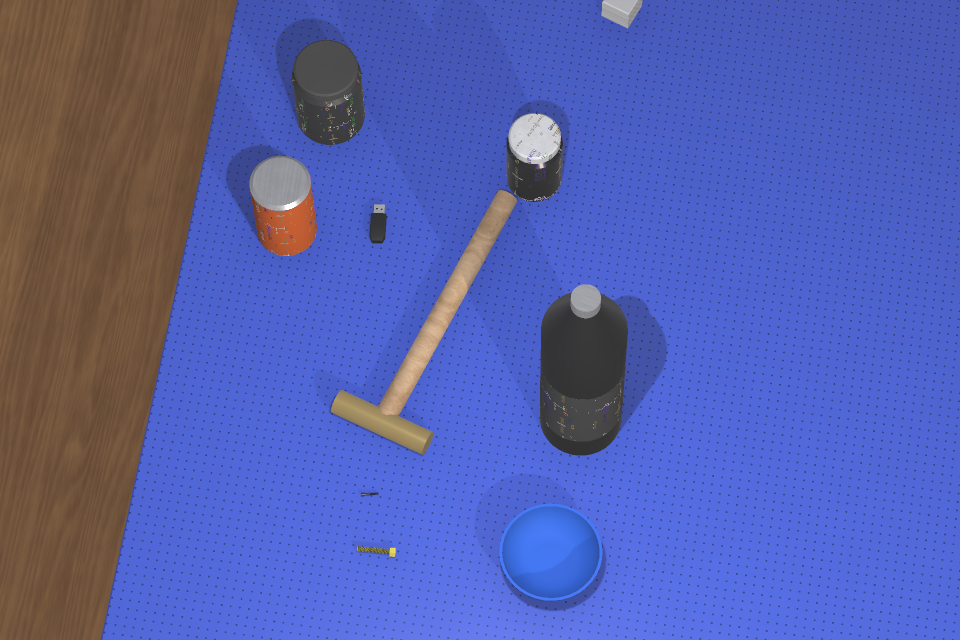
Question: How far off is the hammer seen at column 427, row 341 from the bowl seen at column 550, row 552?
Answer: 0.3 m

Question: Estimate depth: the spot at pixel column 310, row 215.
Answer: 3.6 m

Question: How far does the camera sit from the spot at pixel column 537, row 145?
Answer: 3.5 m

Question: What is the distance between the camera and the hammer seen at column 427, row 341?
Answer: 3.5 m

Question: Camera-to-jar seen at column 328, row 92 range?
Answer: 3.6 m

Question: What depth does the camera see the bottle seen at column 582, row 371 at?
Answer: 3.3 m

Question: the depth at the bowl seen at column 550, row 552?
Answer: 3.5 m

